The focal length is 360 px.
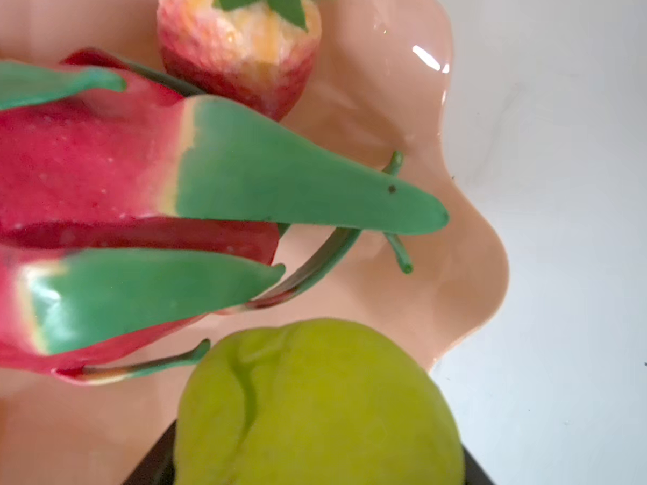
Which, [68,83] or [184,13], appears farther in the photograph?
[184,13]

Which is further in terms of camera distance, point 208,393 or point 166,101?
point 166,101

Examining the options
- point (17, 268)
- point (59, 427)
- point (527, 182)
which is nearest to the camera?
point (17, 268)

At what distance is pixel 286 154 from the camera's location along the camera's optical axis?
0.315 feet

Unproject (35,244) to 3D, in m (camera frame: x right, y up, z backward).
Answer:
(-0.062, 0.000, -0.074)

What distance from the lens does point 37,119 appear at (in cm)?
7.9

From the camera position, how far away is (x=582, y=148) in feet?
0.77

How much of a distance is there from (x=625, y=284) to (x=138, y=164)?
30.0cm

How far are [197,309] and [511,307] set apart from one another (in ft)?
0.67

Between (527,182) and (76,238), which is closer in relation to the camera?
(76,238)

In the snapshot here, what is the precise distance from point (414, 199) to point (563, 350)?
0.19m

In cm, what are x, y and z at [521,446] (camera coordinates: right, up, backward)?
(12.4, -12.0, -23.5)

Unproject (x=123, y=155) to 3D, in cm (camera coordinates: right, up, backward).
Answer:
(-4.7, 1.9, -8.2)

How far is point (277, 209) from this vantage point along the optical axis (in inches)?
3.79

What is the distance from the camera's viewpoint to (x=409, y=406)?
69 mm

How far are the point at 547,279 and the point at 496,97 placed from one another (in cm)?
11.1

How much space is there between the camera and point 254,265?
98mm

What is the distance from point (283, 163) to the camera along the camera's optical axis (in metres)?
0.10

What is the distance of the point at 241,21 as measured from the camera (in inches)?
4.09

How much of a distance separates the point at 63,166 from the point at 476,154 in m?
0.21

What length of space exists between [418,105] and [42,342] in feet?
0.48

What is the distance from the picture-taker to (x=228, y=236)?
94 mm

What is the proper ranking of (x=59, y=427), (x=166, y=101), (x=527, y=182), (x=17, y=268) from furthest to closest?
(x=527, y=182), (x=59, y=427), (x=166, y=101), (x=17, y=268)
